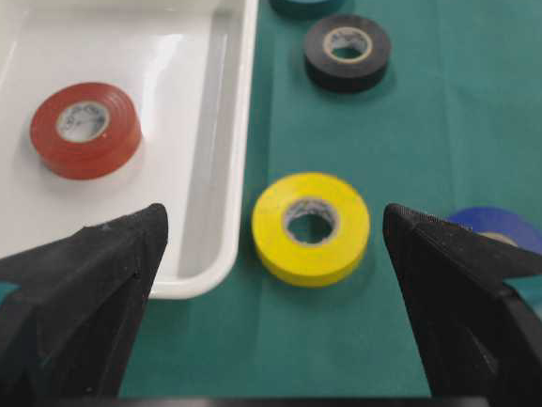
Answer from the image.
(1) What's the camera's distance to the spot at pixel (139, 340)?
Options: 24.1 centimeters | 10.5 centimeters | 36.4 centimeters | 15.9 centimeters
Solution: 36.4 centimeters
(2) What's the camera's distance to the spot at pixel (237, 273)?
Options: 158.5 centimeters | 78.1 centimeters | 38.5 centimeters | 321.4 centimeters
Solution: 38.5 centimeters
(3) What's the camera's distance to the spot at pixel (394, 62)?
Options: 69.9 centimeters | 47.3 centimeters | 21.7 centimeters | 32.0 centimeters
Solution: 47.3 centimeters
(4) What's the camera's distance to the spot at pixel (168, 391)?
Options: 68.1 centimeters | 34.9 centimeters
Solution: 34.9 centimeters
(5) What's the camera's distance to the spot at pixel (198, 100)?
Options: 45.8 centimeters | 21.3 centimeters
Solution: 45.8 centimeters
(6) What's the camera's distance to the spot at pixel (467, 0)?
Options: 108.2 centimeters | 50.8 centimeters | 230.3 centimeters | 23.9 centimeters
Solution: 50.8 centimeters
